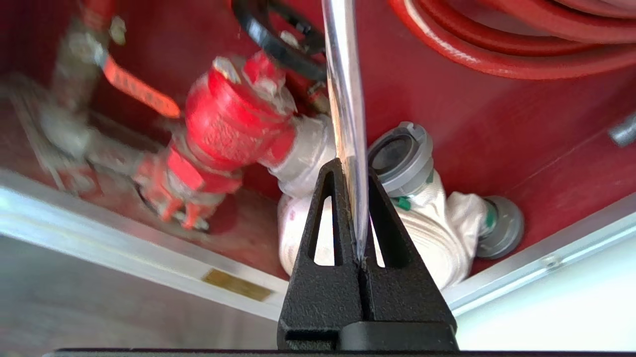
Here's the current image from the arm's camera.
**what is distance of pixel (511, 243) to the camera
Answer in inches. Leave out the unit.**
19

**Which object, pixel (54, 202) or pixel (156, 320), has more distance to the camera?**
pixel (156, 320)

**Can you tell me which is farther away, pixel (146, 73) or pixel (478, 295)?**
pixel (478, 295)

